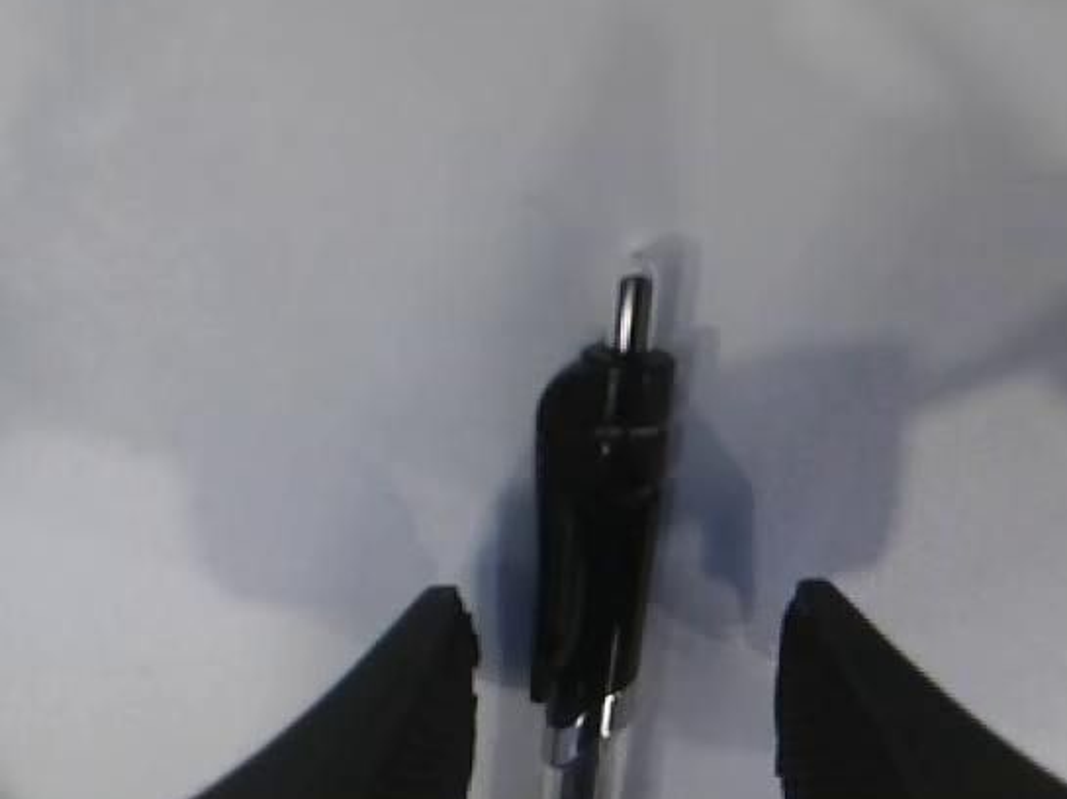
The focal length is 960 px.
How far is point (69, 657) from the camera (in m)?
0.127
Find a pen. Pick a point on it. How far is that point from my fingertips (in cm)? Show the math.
Where the fingertips would meet: pixel (621, 611), depth ~ 12.1 cm
Pen: pixel (602, 425), depth ~ 11.1 cm
Ahead = object depth - fingertip depth = 11.1 - 12.1 = -1.0 cm
Right of the fingertips ~ -0.2 cm
Down from the fingertips ~ -2.4 cm
Total distance = sqrt(ahead**2 + right**2 + down**2) = sqrt((-1.0)**2 + (-0.2)**2 + (-2.4)**2) = 2.6 cm
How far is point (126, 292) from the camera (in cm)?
11.4
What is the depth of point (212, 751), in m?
0.131
